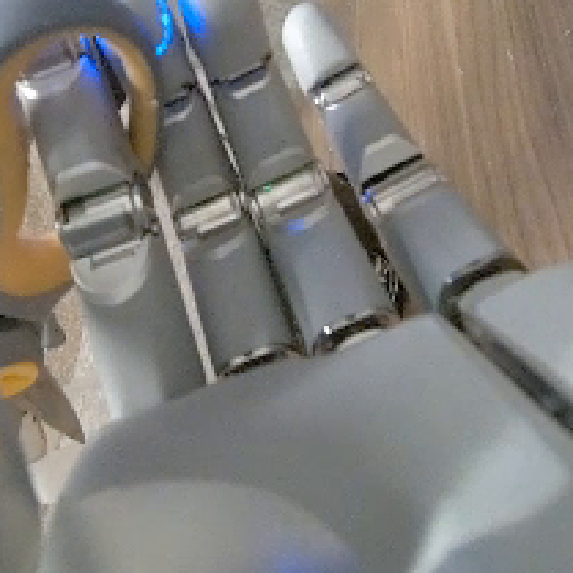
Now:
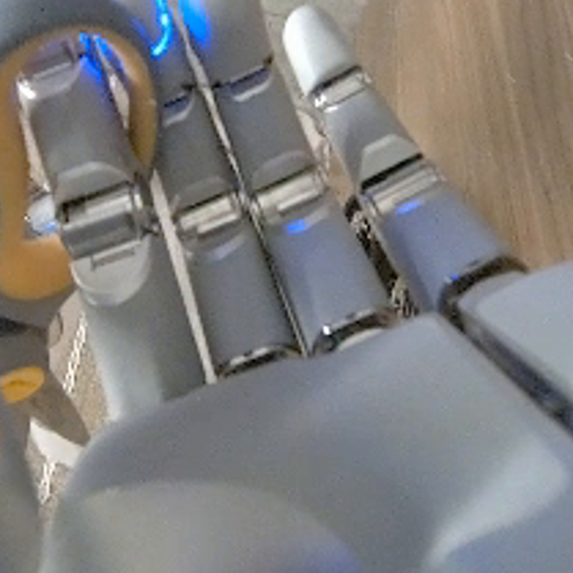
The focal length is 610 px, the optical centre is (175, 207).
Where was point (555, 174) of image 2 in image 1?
[494, 163]
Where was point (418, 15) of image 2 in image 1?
[377, 0]
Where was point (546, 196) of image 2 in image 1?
[486, 183]
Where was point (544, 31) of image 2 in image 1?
[490, 29]
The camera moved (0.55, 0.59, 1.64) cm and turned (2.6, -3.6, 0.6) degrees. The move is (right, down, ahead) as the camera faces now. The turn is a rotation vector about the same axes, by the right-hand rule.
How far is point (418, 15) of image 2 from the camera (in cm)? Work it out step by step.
Match in image 1: (377, 0)
Lens distortion: small, but non-square pixels can throw off triangulation
Depth ≈ 58.2 cm
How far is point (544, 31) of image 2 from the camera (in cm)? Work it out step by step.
Match in image 1: (490, 29)
Lens distortion: small, but non-square pixels can throw off triangulation
Depth ≈ 30.5 cm
